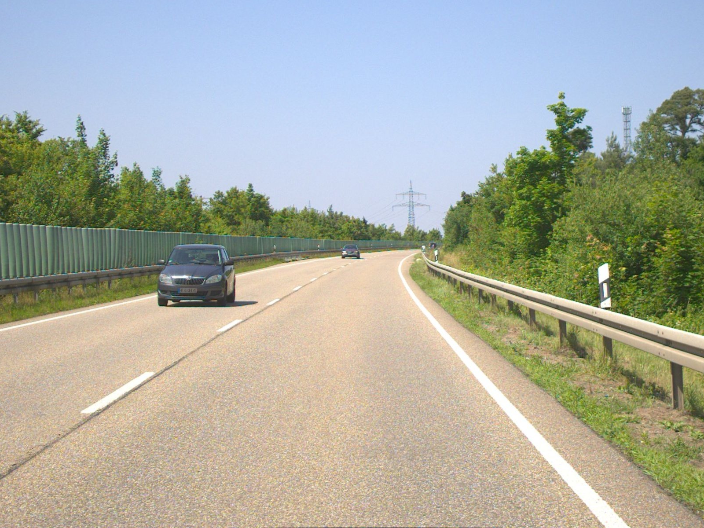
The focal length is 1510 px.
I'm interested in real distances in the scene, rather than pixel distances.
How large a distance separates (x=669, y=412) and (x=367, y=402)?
285cm

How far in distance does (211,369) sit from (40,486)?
28.2ft

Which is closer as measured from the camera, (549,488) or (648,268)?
(549,488)

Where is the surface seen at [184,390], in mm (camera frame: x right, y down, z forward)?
(-1700, 1276, 15290)

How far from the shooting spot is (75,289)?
39.4m

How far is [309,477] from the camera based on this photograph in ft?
32.1

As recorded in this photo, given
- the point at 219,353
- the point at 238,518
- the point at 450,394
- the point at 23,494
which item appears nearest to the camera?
the point at 238,518

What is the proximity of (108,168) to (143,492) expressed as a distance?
5136 cm

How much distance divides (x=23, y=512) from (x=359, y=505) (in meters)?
1.91

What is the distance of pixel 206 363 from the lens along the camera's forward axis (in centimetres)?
1861

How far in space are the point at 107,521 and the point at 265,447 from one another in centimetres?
316

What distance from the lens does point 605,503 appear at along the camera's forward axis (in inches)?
351

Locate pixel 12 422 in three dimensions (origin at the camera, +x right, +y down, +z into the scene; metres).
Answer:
(-2.82, 1.31, 12.56)

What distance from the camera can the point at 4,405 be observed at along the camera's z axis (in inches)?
547

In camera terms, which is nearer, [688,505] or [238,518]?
[238,518]

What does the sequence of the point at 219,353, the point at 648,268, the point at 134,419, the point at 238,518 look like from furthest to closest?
the point at 648,268
the point at 219,353
the point at 134,419
the point at 238,518

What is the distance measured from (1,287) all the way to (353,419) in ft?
60.4

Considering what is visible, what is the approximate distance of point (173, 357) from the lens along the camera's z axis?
19.4 meters

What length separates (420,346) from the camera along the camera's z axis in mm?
22135

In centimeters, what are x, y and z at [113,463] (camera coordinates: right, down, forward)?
(-164, 136, 1040)

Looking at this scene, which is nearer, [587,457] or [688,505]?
[688,505]

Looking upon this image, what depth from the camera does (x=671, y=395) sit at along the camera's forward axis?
16.2m

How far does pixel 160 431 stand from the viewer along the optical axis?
39.7 ft
